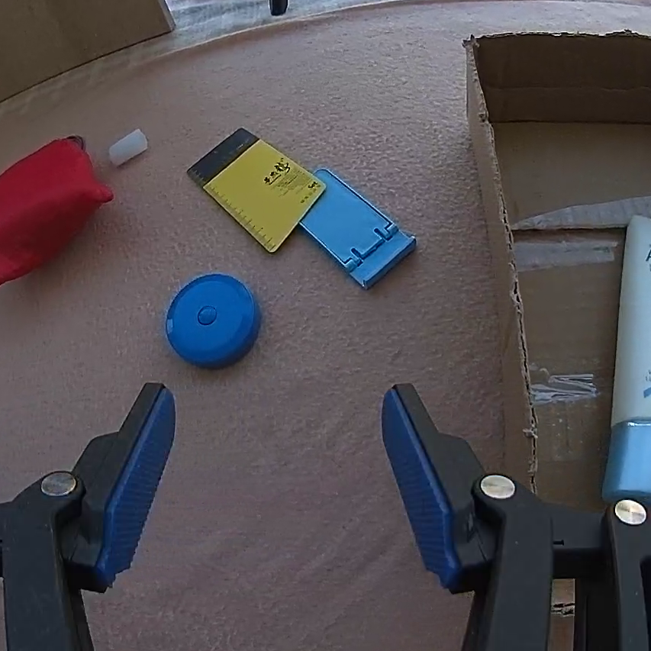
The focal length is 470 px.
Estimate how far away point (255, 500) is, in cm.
20.2
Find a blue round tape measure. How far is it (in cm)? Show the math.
Position in the image: (212, 327)
Edges: (179, 355), (246, 287)
Apparent size = sqrt((246 - 179)**2 + (355 - 287)**2) = 95 px
Actual size ~ 4.9 cm
Distance from the camera = focal length * actual size / apparent size = 470 * 4.9 / 95 = 24.2 cm
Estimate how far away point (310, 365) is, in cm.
22.6
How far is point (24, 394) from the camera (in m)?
0.27
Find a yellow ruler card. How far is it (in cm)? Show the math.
Position in the image: (263, 188)
Edges: (229, 212), (284, 155)
Apparent size = sqrt((284 - 229)**2 + (212 - 155)**2) = 79 px
Actual size ~ 5.0 cm
Distance from the camera = focal length * actual size / apparent size = 470 * 5.0 / 79 = 29.7 cm
